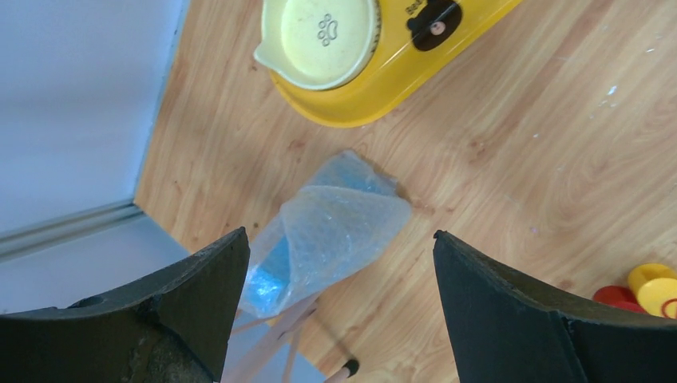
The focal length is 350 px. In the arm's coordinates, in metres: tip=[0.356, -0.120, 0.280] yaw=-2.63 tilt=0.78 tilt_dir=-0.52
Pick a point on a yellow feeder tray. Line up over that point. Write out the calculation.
Yellow feeder tray: at (417, 47)
Going straight down, the gripper lands at: (450, 160)
Offset right in the picture ≈ -0.034 m
Offset up in the picture ≈ 0.113 m
Picture right, in the arm's axes = (cos(yaw), sin(yaw)) = (cos(-2.63), sin(-2.63)) = (-0.872, -0.490)
Picture up, in the arm's axes = (-sin(yaw), cos(yaw)) = (0.490, -0.872)
Move = offset right × picture right + offset up × picture up = -0.034 × (-0.872, -0.490) + 0.113 × (0.490, -0.872) = (0.085, -0.082) m
Goal = tip + move = (0.356, -0.120) + (0.085, -0.082) = (0.441, -0.202) m
Length of the move = √(0.085² + (-0.082)²) = 0.118 m
Lined up before moving (within 0.02 m)? 0.118 ≥ 0.02, so no
